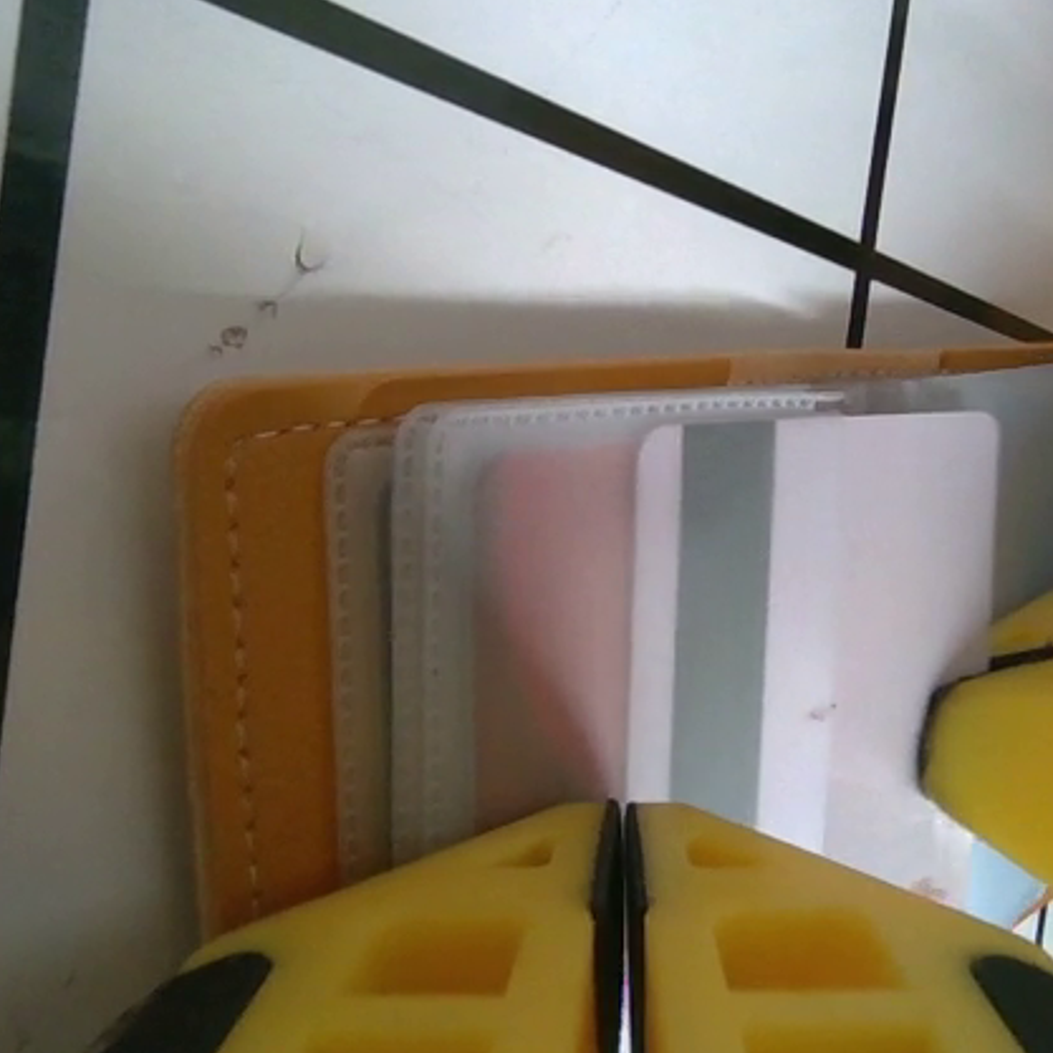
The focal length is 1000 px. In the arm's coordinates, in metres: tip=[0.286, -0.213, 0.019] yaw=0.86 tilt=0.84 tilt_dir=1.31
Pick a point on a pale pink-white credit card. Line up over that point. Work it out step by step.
Pale pink-white credit card: pixel (862, 584)
Where the gripper would land: (528, 805)
Gap right in the picture ≈ 0.034 m
Gap up in the picture ≈ 0.020 m
Picture right, in the arm's axes = (cos(yaw), sin(yaw)) = (cos(0.86), sin(0.86)) = (0.652, 0.758)
Picture up, in the arm's axes = (-sin(yaw), cos(yaw)) = (-0.758, 0.652)
Move = gap right × picture right + gap up × picture up = 0.034 × (0.652, 0.758) + 0.020 × (-0.758, 0.652) = (0.007, 0.039) m
Target = tip + move = (0.286, -0.213) + (0.007, 0.039) = (0.293, -0.174) m
Length of the move = √(0.007² + 0.039²) = 0.040 m
Already lined up (within 0.02 m)? 0.040 ≥ 0.02, so no
